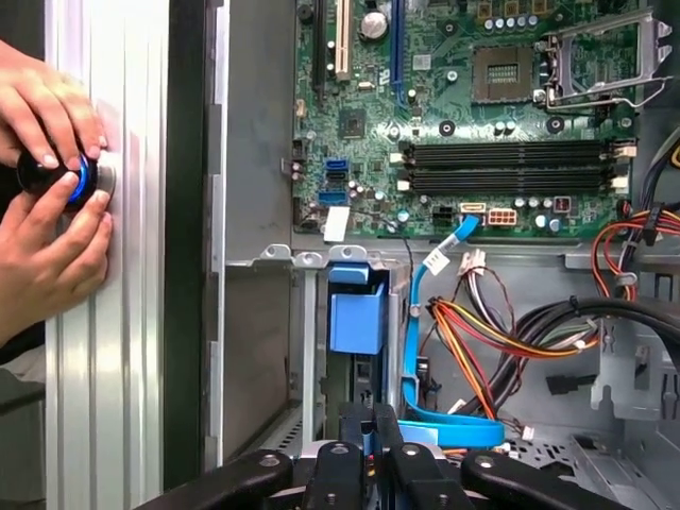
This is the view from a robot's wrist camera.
Prompt: Tell me the distance between pixel x=662, y=126 and pixel x=318, y=28.
a: 10.3 inches
b: 20.3 inches
Response: a

Prompt: What's the depth of pixel x=351, y=136 in this frame?
a: 13.0 inches
b: 20.9 inches
c: 33.6 inches
Response: a

Prompt: Judge whether pixel x=662, y=126 lies more than 5.5 inches away from the camera.
a: Yes
b: No
Response: a

Prompt: what is distance of pixel x=106, y=271 to the camera
a: 10.7 inches
b: 7.2 inches
c: 15.9 inches
d: 23.6 inches
Response: c

Prompt: How far into the scene is pixel x=318, y=28, counting from the camera?
a: 13.0 inches
b: 7.1 inches
Response: a

Prompt: How far back from the lens is pixel x=304, y=90?
a: 13.3 inches
b: 7.7 inches
c: 23.2 inches
Response: a

Prompt: What is the true 3D distance from pixel x=106, y=271 to pixel x=351, y=136?
a: 16.5 inches
b: 10.5 inches
Response: b

